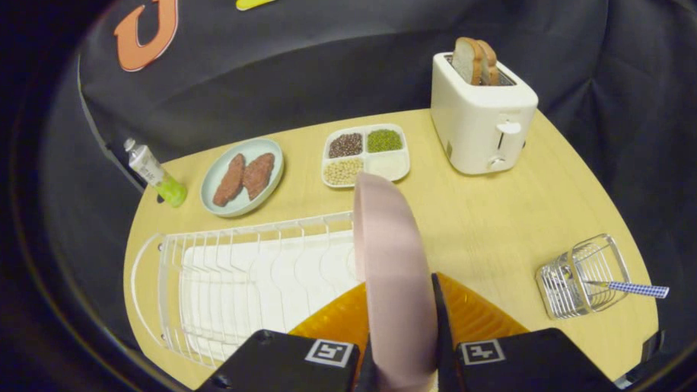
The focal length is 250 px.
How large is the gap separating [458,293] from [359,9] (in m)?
0.579

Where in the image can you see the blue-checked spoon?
(631, 289)

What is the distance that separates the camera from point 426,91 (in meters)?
0.557

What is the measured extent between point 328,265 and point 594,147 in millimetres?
971

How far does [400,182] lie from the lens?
42.1 cm

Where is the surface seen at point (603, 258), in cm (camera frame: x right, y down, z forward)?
(38.4, 12.9, 21.0)

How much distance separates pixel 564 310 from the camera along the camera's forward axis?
17.7cm

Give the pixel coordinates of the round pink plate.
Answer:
(392,282)

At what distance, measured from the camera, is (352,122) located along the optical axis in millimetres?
568

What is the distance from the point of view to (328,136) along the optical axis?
52.7cm

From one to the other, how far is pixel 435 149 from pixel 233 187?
1.391 ft

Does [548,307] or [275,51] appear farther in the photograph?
[275,51]

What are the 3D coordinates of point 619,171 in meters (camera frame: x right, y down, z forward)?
(0.887, -0.077, 0.425)

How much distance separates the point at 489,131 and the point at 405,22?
1.204ft

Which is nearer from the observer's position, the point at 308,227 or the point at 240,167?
the point at 308,227

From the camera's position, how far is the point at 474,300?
98mm

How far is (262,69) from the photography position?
19.21 inches

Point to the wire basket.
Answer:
[582, 274]

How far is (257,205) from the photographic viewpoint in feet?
1.549

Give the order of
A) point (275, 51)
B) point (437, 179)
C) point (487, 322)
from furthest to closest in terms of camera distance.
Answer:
point (275, 51) > point (437, 179) > point (487, 322)

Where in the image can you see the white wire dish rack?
[236, 282]
